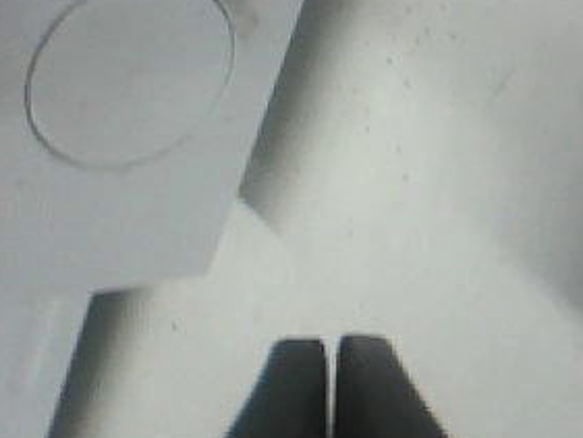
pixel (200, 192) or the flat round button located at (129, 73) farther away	pixel (200, 192)
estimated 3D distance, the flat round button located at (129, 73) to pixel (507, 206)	0.063 meters
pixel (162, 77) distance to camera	0.165 meters
